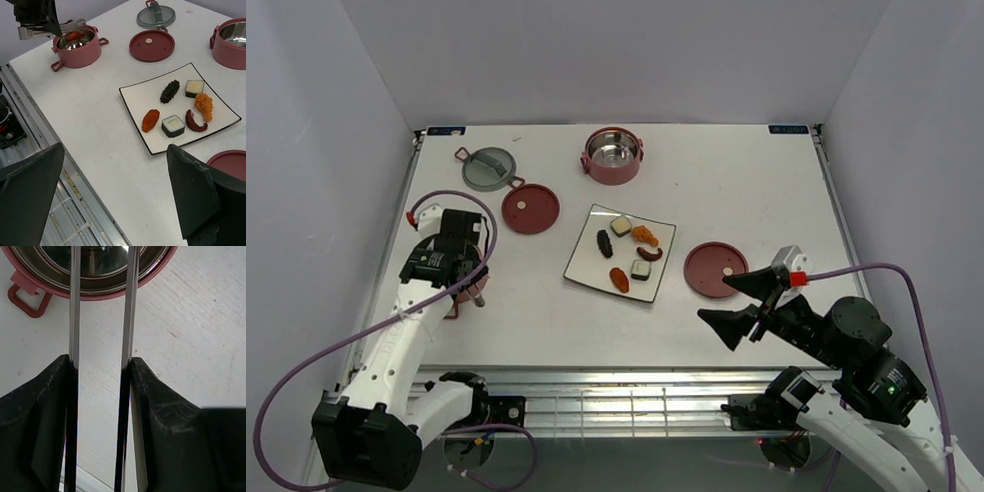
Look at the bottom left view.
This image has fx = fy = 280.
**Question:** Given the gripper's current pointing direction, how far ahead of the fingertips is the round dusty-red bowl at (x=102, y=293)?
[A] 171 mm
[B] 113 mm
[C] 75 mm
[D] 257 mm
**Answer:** C

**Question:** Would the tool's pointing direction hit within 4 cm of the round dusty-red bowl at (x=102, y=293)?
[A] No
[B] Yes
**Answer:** B

